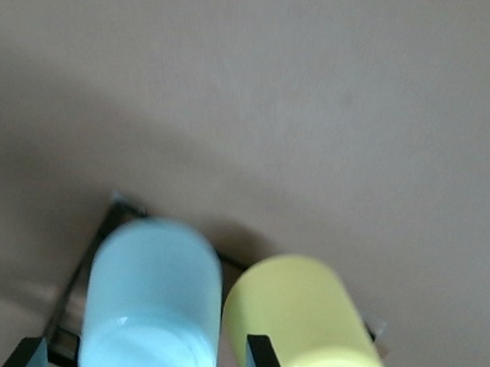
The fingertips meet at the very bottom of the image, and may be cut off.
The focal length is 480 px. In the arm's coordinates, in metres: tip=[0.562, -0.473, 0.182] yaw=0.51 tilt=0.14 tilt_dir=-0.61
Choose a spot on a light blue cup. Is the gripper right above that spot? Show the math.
Light blue cup: at (146, 360)
Where the gripper would land: (147, 308)
Gap right in the picture ≈ 0.000 m
Gap up in the picture ≈ -0.021 m
Picture right, in the arm's axes = (cos(yaw), sin(yaw)) = (cos(0.51), sin(0.51)) = (0.873, 0.488)
Picture up, in the arm's axes = (-sin(yaw), cos(yaw)) = (-0.488, 0.873)
Move = gap right * picture right + gap up * picture up = 0.000 * (0.873, 0.488) + (-0.021) * (-0.488, 0.873) = (0.010, -0.018) m
New position = tip + move = (0.562, -0.473) + (0.010, -0.018) = (0.572, -0.491) m
Length of the move = sqrt(0.010^2 + (-0.018)^2) = 0.021 m
Lined up (within 0.02 m)? 0.021 >= 0.02, so no
